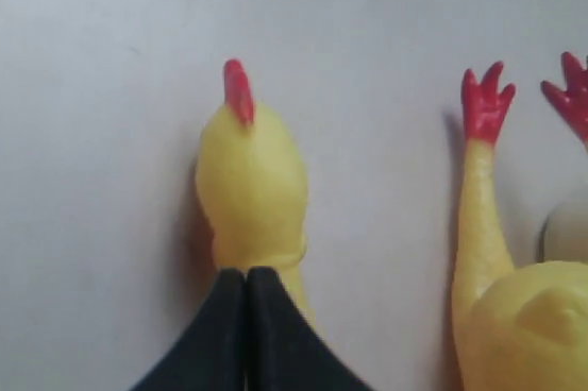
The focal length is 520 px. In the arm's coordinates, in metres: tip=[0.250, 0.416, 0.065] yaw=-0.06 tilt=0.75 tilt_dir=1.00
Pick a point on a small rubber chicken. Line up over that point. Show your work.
Small rubber chicken: pixel (251, 170)
Where the gripper would land: (146, 309)
Offset right in the picture ≈ 0.016 m
Offset up in the picture ≈ 0.041 m
Picture right, in the arm's axes = (cos(yaw), sin(yaw)) = (cos(-0.06), sin(-0.06)) = (0.998, -0.060)
Picture up, in the arm's axes = (-sin(yaw), cos(yaw)) = (0.060, 0.998)
Move = offset right × picture right + offset up × picture up = 0.016 × (0.998, -0.060) + 0.041 × (0.060, 0.998) = (0.018, 0.040) m
Target = tip + move = (0.250, 0.416) + (0.018, 0.040) = (0.268, 0.456) m
Distance to move = √(0.018² + 0.040²) = 0.044 m
Lined up before moving (within 0.02 m)? 0.044 ≥ 0.02, so no
